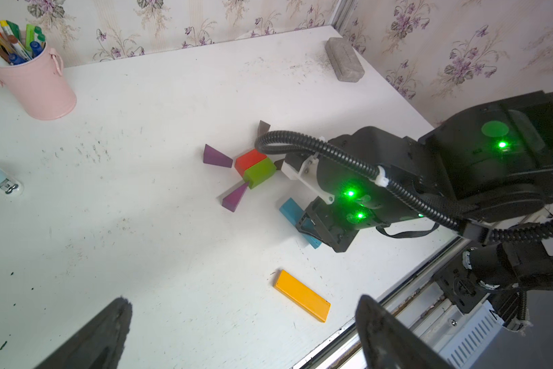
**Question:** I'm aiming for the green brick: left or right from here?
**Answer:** Right

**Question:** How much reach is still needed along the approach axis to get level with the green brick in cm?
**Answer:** 34.9 cm

